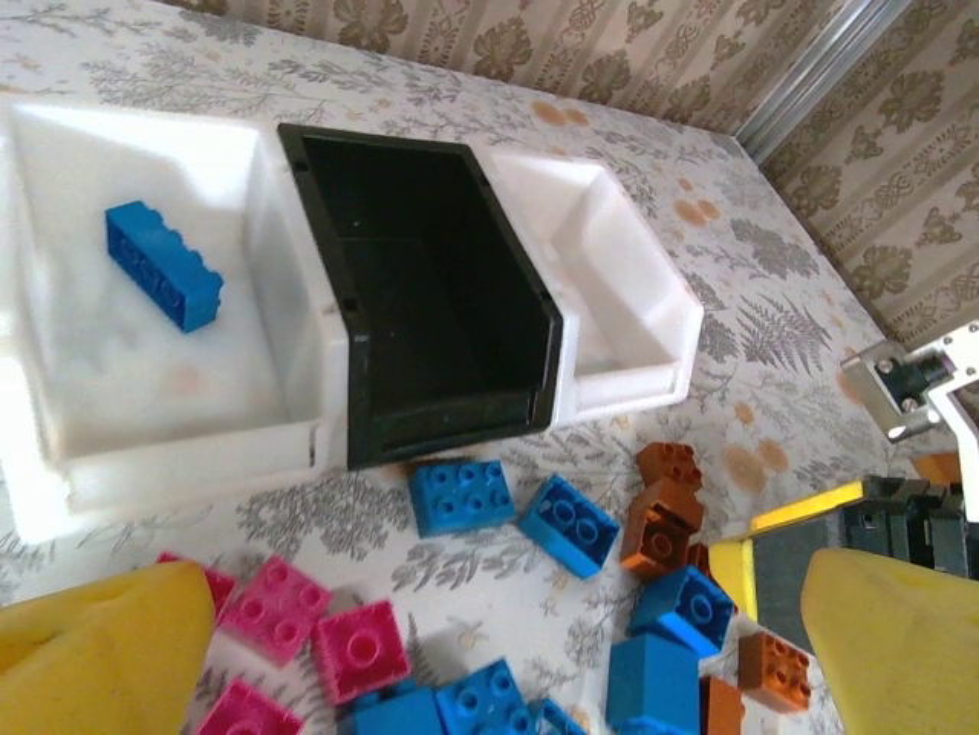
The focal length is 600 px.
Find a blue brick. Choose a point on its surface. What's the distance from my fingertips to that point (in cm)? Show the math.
Where the fingertips would meet: pixel (506, 586), depth: about 9.4 cm
Blue brick: pixel (562, 521), depth: about 31.8 cm
Forward = object depth - fingertip depth = 31.8 - 9.4 = 22.4 cm
Right of the fingertips: about 3.4 cm
Down from the fingertips: about 4.7 cm
Total distance = sqrt(forward^2 + right^2 + down^2) = sqrt(22.4^2 + 3.4^2 + 4.7^2) = 23.1 cm
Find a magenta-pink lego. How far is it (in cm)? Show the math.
Pixel: (358, 650)
Opposite edges: (316, 666), (401, 639)
Size in pixels = sqrt((401 - 316)^2 + (666 - 639)^2) = 89 px
Physical size: about 3.5 cm
Depth = focal length * physical size / size in pixels = 600 * 3.5 / 89 = 23.6 cm
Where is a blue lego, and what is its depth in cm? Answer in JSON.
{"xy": [155, 256], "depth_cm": 28.9}
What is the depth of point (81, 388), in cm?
27.0
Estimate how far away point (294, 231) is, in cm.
27.9
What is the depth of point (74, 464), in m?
0.211
